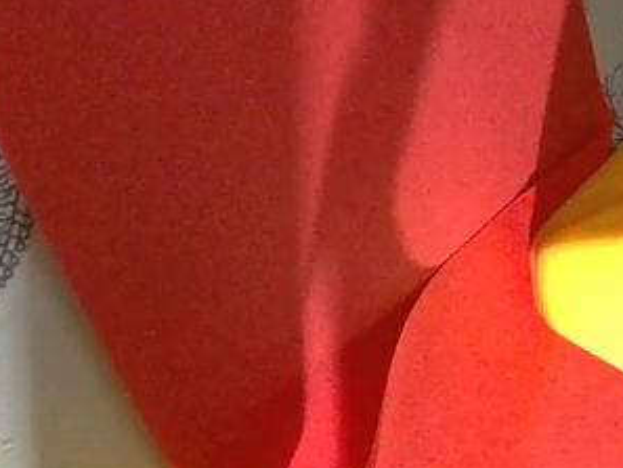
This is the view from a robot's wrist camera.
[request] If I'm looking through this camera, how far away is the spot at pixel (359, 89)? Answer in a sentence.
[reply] The spot at pixel (359, 89) is at a depth of 10.3 centimetres.
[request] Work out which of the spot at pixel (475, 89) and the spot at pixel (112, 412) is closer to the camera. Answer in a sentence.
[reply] Between the spot at pixel (475, 89) and the spot at pixel (112, 412), the one that comes first in depth is the spot at pixel (112, 412).
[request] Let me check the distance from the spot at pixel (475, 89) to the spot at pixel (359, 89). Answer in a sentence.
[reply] Between the spot at pixel (475, 89) and the spot at pixel (359, 89), the distance is 2.3 centimetres.
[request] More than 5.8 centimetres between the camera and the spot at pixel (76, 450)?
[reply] yep
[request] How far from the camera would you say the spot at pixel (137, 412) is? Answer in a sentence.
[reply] From where the picture was taken, the spot at pixel (137, 412) is about 8.8 centimetres away.
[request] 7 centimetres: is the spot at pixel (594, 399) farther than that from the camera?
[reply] yep
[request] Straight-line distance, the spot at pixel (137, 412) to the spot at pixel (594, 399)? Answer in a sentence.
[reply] Taking depth into account, the spot at pixel (137, 412) and the spot at pixel (594, 399) are 9.0 centimetres apart.
